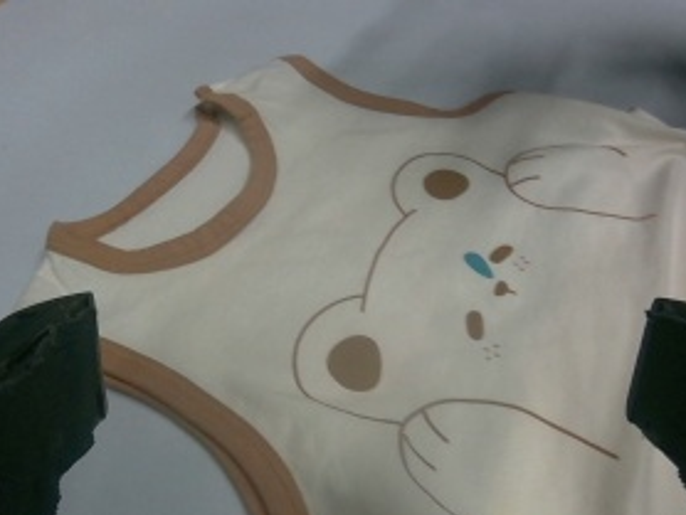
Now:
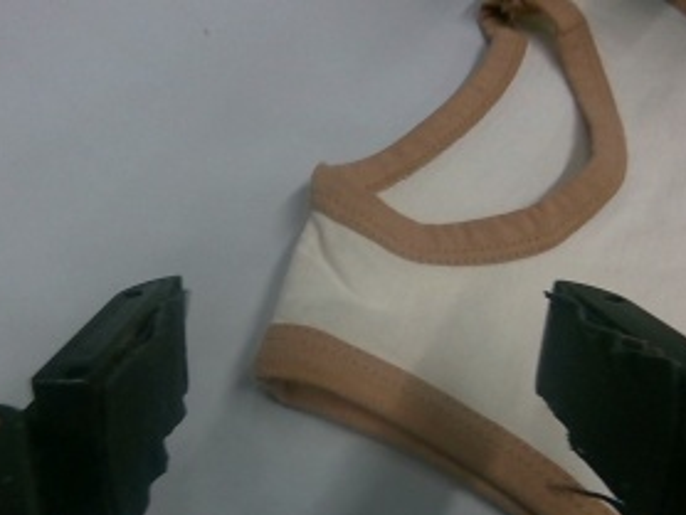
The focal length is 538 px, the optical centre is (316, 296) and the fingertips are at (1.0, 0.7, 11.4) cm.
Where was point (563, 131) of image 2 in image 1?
[238, 181]
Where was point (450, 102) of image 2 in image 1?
[157, 174]
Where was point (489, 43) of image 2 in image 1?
[196, 131]
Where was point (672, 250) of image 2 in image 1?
[291, 247]
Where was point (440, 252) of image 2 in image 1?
[134, 266]
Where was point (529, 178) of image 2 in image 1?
[205, 214]
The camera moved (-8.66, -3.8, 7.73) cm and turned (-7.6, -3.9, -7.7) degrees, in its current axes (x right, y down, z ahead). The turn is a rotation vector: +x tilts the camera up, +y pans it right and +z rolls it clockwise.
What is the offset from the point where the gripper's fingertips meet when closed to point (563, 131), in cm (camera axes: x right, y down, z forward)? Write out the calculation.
Same point in image 1: (238, 181)
Lens distortion: small
Corrected for the turn = (238, 181) rotated by (7.6, 3.9, 7.7) degrees = (294, 98)
Shift in x = 294 - 563 = -269 px
Pixels from centre = 294 - 316 = -22 px
Depth = (focal length × move right - pixels from centre × move ahead) / shift = (538 × (-8.66) - (-22) × 7.73) / (-269) = (-4659.08 - (-170.06)) / (-269) = -4489.02 / (-269) = 16.7 cm
Right of the camera ≈ 7.8 cm
Down from the camera ≈ -5.2 cm
Offset = (right, down, depth) - fingertips = (7.8, -5.2, 16.7) - (1.0, 0.7, 11.4) = (6.8, -5.9, 5.3) cm
Would closing now pinch that exact spot? no
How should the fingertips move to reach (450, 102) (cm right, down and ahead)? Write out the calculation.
Same point in image 1: (157, 174)
Lens distortion: small
Corrected for the turn = (157, 174) rotated by (7.6, 3.9, 7.7) degrees = (213, 80)
Shift in x = 213 - 450 = -237 px
Pixels from centre = 213 - 316 = -103 px
Depth = (focal length × move right - pixels from centre × move ahead) / shift = (538 × (-8.66) - (-103) × 7.73) / (-237) = (-4659.08 - (-796.19)) / (-237) = -3862.89 / (-237) = 16.3 cm
Right of the camera = (x - centre x) × depth / focal length = (450 - 316) × 16.3 / 538 = 4.1 cm
Down from the camera = (y - centre y) × depth / focal length = (102 - 296) × 16.3 / 538 = -5.9 cm
Offset = (right, down, depth) - fingertips = (4.1, -5.9, 16.3) - (1.0, 0.7, 11.4) = (3.1, -6.6, 4.9) cm
Would closing now pinch that exact spot? no
